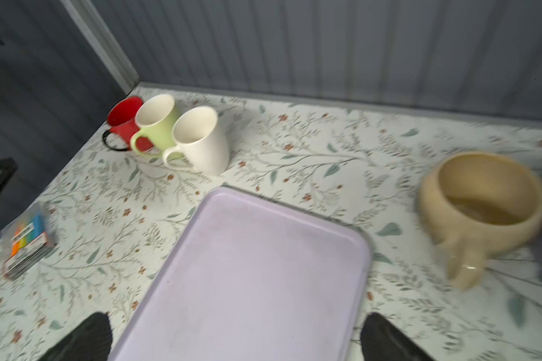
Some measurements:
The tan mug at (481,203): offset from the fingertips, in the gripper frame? 29.3 centimetres to the right; 7.2 centimetres down; 19.4 centimetres forward
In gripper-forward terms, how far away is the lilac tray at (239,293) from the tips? around 18.7 centimetres
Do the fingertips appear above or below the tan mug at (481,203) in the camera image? below
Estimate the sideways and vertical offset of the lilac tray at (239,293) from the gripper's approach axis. 0.7 centimetres to the right; 20.1 centimetres down
